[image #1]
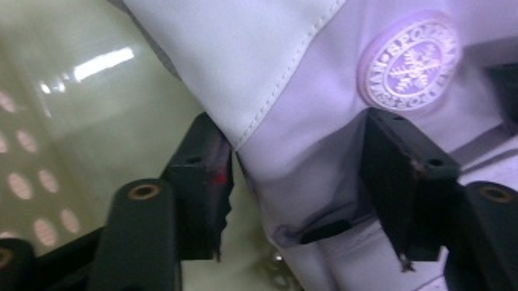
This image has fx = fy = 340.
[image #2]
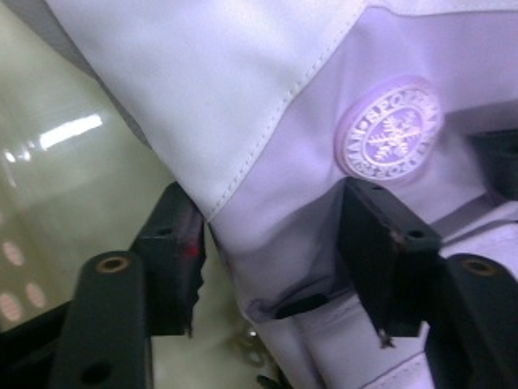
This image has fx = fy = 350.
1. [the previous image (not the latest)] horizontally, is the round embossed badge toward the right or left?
right
